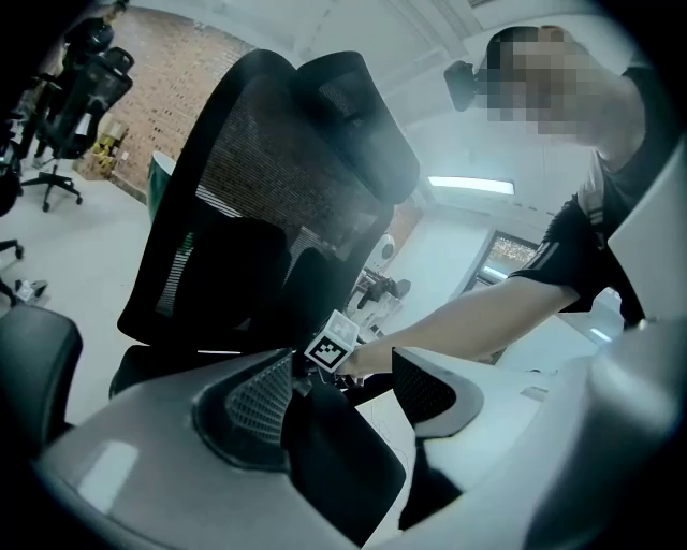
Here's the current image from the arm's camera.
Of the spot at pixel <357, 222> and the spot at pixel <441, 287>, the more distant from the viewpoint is the spot at pixel <441, 287>.
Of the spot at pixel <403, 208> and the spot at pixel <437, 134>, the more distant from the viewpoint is the spot at pixel <403, 208>.
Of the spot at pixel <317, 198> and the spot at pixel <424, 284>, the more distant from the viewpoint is the spot at pixel <424, 284>.
